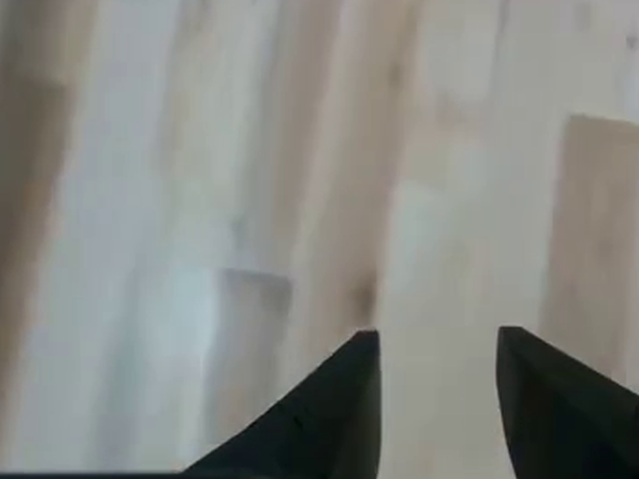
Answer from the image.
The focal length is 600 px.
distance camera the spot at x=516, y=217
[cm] 31.9 centimetres
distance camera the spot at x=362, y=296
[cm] 32.0 centimetres
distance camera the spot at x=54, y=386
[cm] 32.4 centimetres
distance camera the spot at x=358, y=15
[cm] 34.0 centimetres
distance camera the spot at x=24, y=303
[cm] 33.1 centimetres
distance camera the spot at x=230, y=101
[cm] 33.8 centimetres
